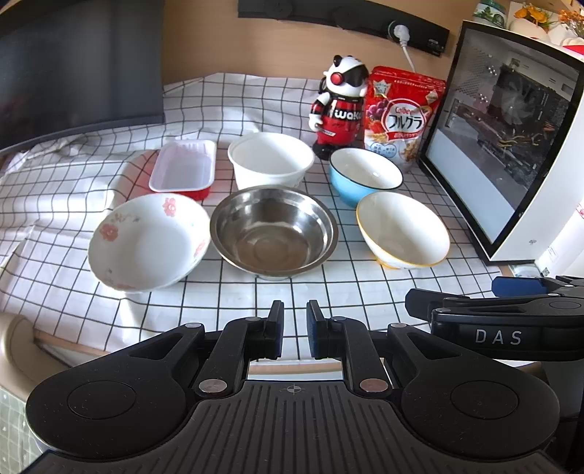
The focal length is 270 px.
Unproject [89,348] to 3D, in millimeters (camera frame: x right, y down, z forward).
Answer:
(-255, 137, 248)

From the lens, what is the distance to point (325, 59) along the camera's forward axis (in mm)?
533

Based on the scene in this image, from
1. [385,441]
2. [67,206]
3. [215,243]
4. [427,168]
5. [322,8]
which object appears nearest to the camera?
[385,441]

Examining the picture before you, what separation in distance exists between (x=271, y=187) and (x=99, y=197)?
31.0cm

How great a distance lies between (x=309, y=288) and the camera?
1.184 ft

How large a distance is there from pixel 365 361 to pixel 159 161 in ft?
1.715

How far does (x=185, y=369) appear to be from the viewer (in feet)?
0.232

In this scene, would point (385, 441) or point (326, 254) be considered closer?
point (385, 441)

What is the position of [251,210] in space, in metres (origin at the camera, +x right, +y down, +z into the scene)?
(-0.063, -0.042, 0.406)

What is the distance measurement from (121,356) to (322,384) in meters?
0.058

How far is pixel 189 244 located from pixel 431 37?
70.6cm

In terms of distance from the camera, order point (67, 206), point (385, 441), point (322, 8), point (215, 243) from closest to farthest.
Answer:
point (385, 441), point (215, 243), point (67, 206), point (322, 8)

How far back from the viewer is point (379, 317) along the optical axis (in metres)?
0.340

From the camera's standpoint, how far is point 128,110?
0.452 metres

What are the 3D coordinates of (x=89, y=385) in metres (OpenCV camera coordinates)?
(-0.053, 0.038, 0.048)

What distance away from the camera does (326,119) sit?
0.535 metres

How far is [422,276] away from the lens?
0.396 metres

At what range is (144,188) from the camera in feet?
1.488

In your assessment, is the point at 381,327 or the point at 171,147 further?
the point at 171,147

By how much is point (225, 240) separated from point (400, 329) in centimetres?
30.3

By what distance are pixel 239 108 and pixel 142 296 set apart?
1.492ft

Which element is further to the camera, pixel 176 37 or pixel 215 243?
pixel 176 37

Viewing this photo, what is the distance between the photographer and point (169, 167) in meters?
0.510
